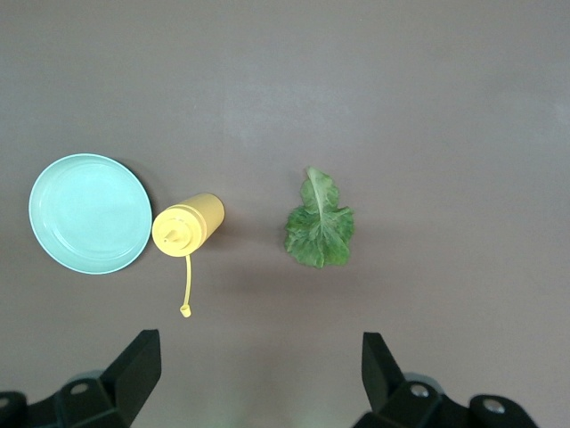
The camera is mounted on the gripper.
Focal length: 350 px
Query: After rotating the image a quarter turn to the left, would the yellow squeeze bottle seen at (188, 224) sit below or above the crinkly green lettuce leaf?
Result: below
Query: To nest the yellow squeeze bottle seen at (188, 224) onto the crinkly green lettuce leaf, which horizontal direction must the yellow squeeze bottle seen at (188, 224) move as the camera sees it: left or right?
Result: right
